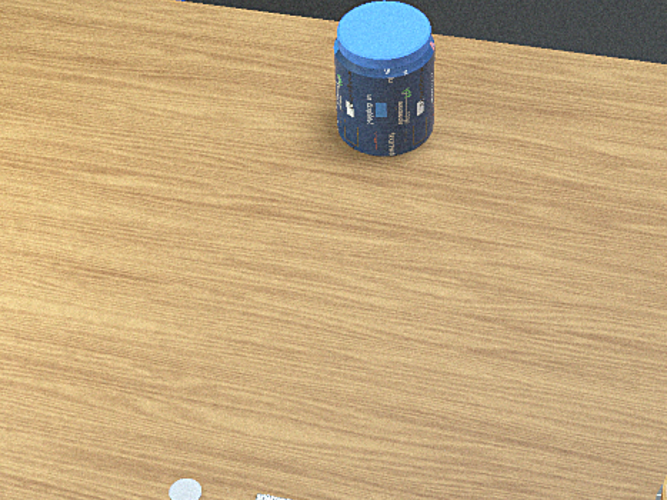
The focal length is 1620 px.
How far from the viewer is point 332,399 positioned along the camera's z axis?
1.298m

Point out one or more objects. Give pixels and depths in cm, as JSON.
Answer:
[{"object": "coin", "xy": [184, 492], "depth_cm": 123.7}, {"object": "jar", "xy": [384, 79], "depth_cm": 142.2}]

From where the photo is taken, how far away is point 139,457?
1264mm

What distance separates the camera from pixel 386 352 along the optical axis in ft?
4.366

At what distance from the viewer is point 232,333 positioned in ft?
4.432

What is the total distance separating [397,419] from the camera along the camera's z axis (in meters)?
1.282

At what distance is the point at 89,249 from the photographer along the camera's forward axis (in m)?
1.426

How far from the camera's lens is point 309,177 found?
4.854 ft

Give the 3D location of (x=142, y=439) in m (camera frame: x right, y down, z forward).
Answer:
(-0.151, 0.150, 1.276)

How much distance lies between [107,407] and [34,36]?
502 millimetres

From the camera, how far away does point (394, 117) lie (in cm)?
145.5

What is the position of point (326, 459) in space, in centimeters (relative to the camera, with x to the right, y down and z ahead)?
(-0.6, 16.2, 125.7)
